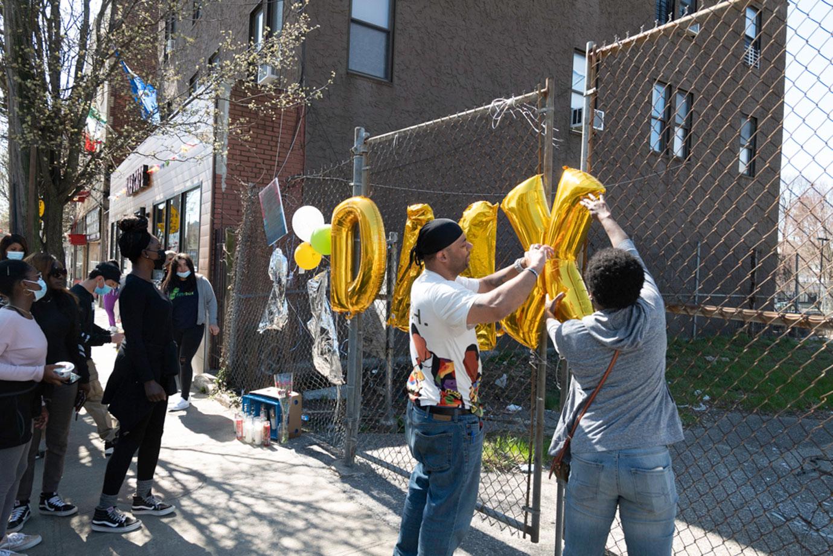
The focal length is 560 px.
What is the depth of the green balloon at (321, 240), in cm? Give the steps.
Opposite edges: (323, 224), (323, 255)
Real size ≈ 30.6 cm
Size in pixels = 255 - 224 = 31 px
Distance = focal length × real size / size in pixels = 560 × 30.6 / 31 = 552.8 cm
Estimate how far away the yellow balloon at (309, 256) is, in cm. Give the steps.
Opposite edges: (296, 247), (316, 267)
Real size ≈ 30.3 cm
Size in pixels = √((316 - 296)² + (267 - 247)²) = 28 px
Distance = focal length × real size / size in pixels = 560 × 30.3 / 28 = 606.0 cm
